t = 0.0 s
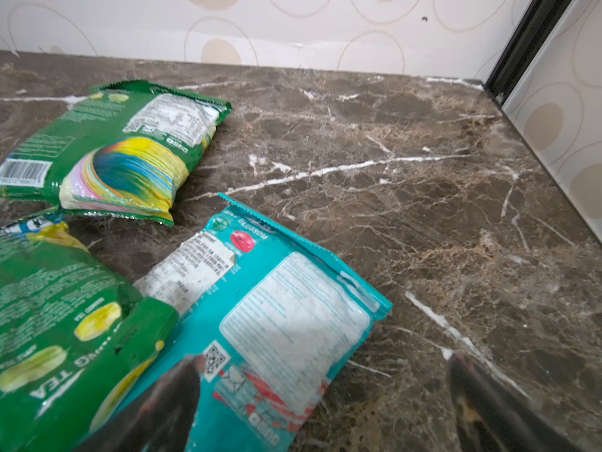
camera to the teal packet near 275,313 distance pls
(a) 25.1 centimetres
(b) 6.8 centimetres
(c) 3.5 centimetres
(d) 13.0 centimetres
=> d
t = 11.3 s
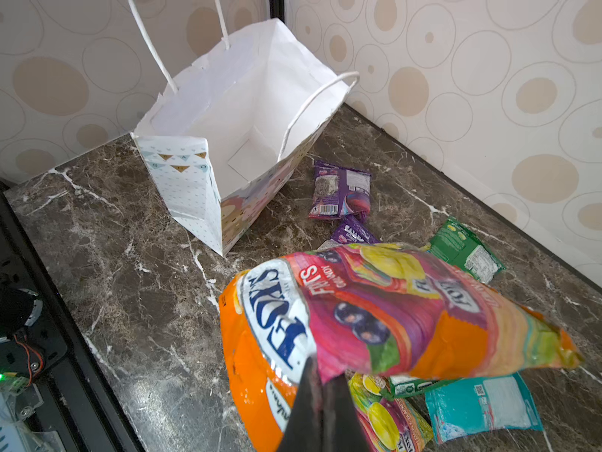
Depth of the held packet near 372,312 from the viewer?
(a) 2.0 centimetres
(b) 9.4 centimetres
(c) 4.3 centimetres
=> b
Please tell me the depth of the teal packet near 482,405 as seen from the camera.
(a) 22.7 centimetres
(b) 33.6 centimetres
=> b
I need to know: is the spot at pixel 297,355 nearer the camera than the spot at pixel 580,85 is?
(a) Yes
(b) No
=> a
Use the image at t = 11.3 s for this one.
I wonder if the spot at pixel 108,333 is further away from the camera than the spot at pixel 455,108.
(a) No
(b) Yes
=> a
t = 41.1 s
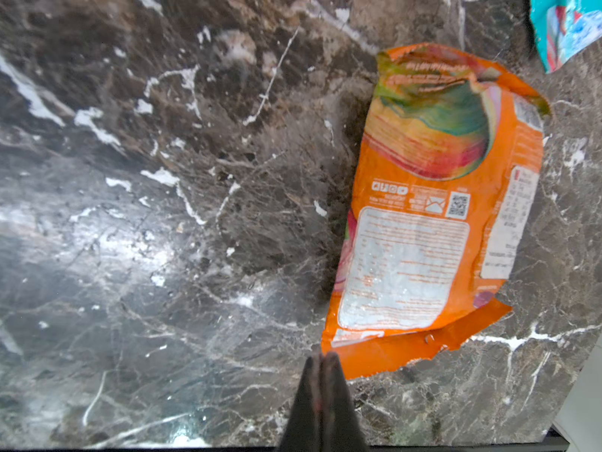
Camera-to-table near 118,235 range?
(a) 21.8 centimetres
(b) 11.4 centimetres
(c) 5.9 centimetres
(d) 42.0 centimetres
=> b
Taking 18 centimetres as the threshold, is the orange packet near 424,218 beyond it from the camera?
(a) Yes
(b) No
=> b
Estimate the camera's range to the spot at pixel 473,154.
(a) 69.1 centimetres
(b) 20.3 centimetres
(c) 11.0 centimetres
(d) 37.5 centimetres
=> c
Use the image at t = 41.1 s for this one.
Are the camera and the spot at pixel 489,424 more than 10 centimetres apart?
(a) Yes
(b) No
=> a
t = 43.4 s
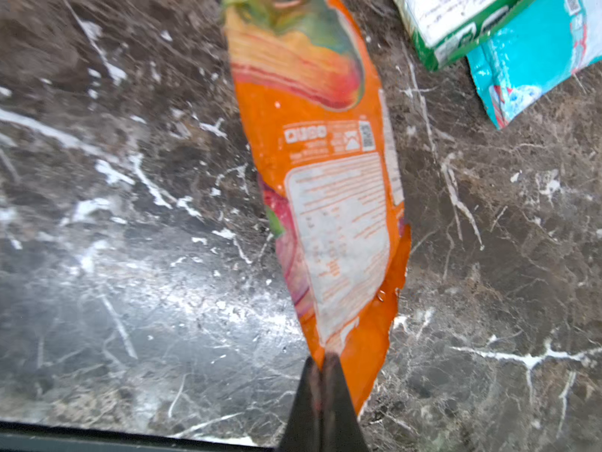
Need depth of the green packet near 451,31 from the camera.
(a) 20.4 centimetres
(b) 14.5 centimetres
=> b
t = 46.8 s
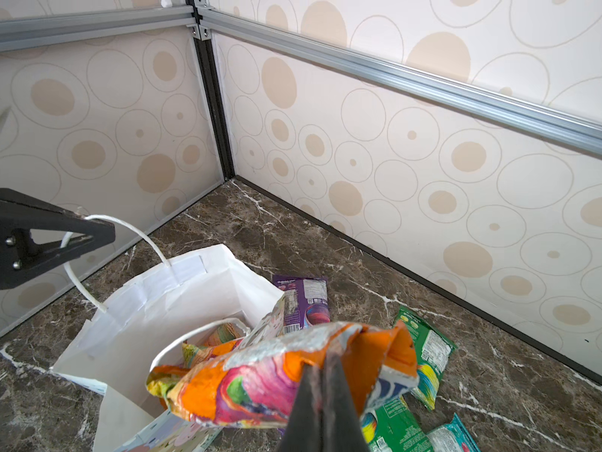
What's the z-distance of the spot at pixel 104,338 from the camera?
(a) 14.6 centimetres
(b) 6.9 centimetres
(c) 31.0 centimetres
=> c
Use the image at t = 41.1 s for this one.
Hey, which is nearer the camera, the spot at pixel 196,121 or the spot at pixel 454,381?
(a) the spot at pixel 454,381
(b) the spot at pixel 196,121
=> b
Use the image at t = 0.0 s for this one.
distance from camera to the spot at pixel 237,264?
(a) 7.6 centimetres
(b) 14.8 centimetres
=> b
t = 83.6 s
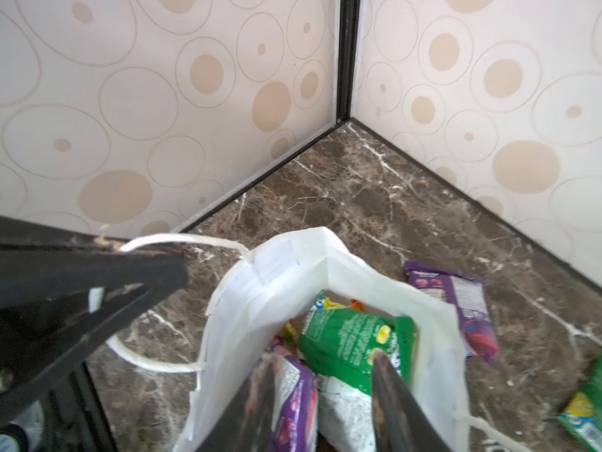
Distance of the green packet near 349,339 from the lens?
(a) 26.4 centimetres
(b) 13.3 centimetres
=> a
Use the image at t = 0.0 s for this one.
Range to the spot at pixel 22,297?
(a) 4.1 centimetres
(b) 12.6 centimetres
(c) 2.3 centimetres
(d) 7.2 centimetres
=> b
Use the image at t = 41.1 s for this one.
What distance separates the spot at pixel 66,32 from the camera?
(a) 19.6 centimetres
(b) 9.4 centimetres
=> b
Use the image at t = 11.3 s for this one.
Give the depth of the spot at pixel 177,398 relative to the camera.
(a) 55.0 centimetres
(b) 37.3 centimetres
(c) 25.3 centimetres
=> b
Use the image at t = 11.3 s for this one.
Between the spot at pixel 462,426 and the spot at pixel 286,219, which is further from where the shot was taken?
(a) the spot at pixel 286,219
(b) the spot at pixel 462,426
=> a
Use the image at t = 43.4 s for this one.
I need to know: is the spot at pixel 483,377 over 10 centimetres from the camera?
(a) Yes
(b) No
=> a
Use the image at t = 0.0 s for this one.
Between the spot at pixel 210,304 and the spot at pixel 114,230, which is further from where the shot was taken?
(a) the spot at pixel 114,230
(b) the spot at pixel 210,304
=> a
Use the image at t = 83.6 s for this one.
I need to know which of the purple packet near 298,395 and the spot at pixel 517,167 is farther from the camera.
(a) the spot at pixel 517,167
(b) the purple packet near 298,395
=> a
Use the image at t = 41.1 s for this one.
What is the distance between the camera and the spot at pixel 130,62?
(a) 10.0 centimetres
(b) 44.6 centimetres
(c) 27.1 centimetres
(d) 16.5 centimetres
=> a
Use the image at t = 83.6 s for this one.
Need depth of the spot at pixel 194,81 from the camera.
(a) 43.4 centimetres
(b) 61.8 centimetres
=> a
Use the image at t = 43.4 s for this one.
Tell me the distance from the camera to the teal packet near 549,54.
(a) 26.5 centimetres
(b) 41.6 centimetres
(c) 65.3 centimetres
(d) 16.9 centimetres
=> d
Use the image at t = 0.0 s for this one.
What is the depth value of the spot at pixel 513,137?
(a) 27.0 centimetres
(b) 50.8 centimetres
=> a
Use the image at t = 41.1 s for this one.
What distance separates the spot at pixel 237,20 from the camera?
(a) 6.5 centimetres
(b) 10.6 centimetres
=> b
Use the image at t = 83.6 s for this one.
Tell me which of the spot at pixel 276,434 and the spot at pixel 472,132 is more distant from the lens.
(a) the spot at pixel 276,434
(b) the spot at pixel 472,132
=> b
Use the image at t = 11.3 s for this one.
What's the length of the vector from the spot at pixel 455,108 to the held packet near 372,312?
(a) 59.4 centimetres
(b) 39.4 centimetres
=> a
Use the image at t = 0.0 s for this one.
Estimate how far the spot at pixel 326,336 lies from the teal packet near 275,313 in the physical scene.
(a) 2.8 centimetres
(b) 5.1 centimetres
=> a
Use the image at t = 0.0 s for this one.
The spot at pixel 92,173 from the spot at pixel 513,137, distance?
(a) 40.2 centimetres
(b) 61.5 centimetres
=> a
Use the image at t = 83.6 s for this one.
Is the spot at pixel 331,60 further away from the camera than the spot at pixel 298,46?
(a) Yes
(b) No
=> a
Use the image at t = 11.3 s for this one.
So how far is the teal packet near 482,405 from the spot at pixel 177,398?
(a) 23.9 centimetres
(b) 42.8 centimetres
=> b
